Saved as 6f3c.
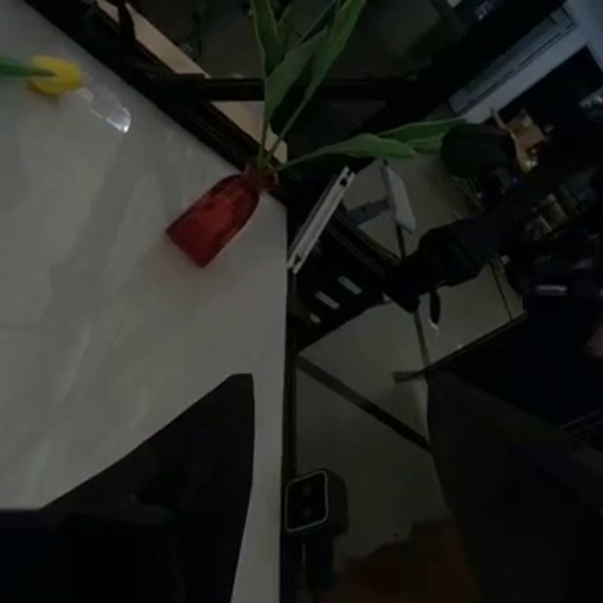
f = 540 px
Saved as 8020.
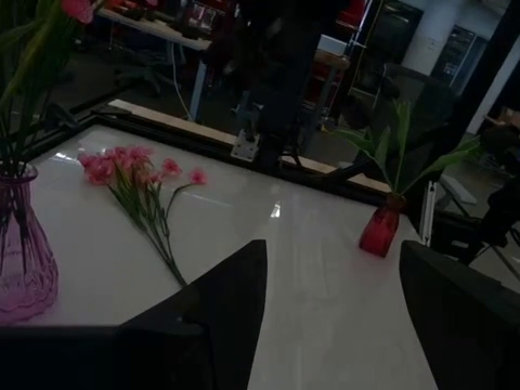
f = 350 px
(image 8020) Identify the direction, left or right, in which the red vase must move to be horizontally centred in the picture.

left

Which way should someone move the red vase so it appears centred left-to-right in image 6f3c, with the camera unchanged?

right

